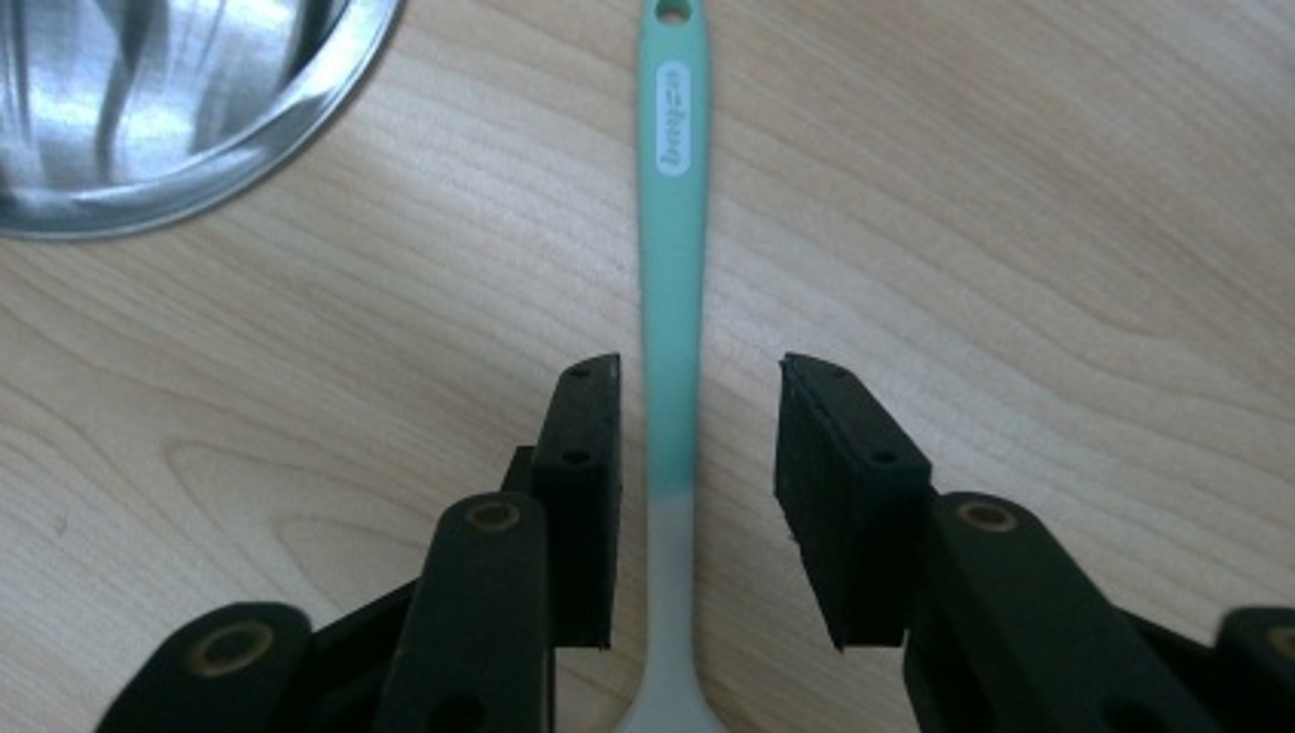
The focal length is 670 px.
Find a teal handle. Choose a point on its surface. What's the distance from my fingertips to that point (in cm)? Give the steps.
Where the fingertips would meet: at (698, 404), depth: about 11.2 cm
Teal handle: at (673, 50), depth: about 14.0 cm
Forward = object depth - fingertip depth = 14.0 - 11.2 = 2.8 cm
Right of the fingertips: about -0.3 cm
Down from the fingertips: about -7.3 cm
Total distance = sqrt(forward^2 + right^2 + down^2) = sqrt(2.8^2 + (-0.3)^2 + (-7.3)^2) = 7.8 cm
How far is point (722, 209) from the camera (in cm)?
14.3
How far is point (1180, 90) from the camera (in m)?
0.145
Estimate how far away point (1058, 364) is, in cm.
14.2
